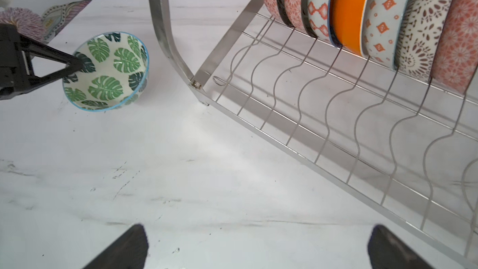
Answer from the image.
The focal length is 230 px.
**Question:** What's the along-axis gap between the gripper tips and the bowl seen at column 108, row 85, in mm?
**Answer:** 270 millimetres.

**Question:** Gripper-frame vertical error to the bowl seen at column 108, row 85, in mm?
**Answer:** Down 39 millimetres.

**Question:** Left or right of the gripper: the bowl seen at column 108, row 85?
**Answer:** Left.

